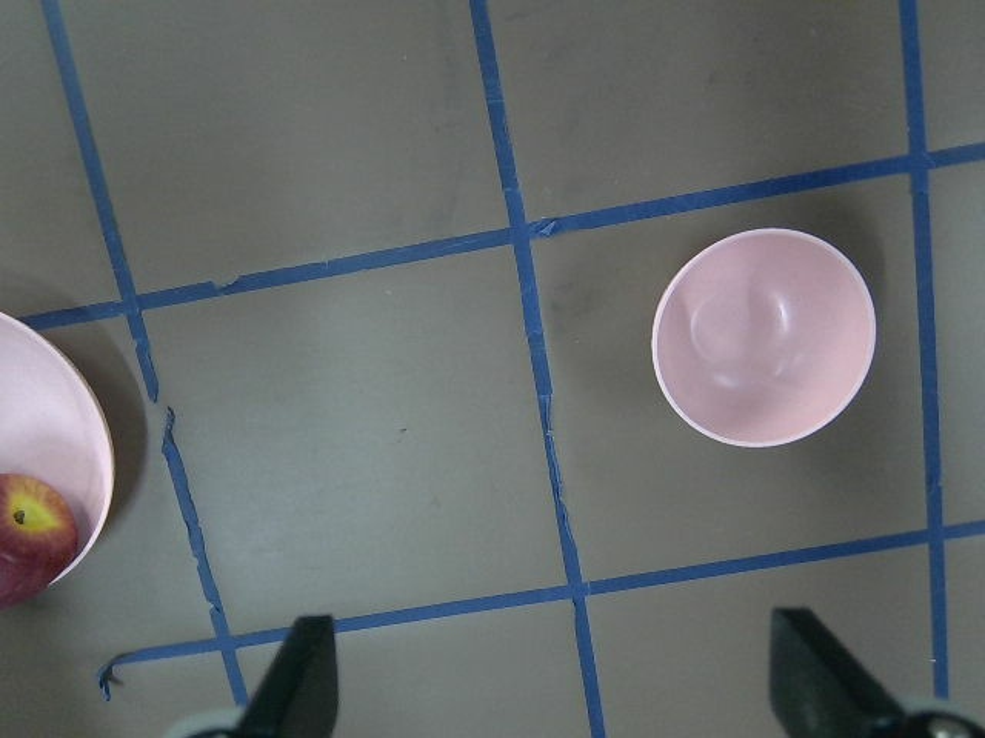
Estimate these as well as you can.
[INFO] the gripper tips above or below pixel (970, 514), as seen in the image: below
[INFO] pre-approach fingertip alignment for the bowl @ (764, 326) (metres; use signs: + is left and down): (-0.147, -0.056)
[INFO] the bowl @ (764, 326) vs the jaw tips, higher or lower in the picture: higher
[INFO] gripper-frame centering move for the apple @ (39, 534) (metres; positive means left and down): (0.287, 0.067)
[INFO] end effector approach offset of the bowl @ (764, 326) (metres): 0.277
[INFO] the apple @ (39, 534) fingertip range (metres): 0.390
